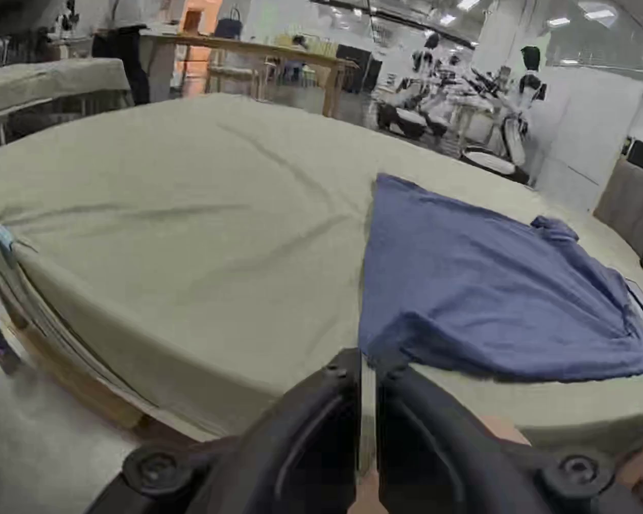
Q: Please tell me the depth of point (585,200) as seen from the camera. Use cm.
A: 205.1
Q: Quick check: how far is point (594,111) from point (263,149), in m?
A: 3.406
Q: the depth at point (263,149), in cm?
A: 61.2
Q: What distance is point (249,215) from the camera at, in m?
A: 0.377
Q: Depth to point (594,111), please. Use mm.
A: 1807
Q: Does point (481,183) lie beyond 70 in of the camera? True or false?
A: false
